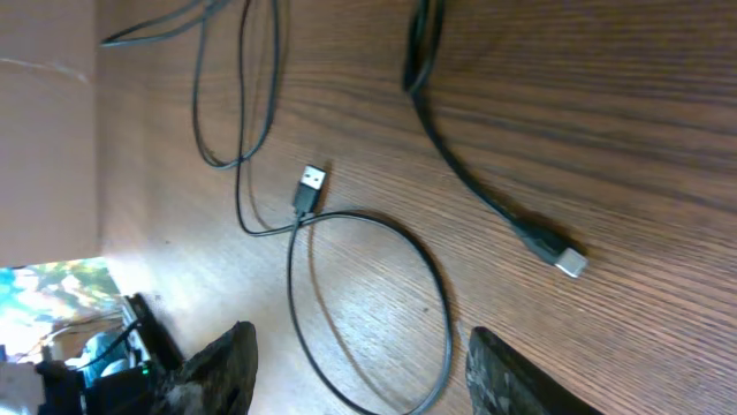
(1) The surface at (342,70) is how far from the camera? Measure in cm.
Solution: About 21.9 cm
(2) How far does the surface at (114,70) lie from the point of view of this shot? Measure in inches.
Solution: About 26.2 in
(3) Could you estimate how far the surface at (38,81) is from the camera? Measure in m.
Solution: About 0.737 m
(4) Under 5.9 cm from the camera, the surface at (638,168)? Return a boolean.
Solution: False
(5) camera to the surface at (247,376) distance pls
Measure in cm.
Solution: About 8.8 cm
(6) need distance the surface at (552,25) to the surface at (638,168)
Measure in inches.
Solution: About 2.3 in
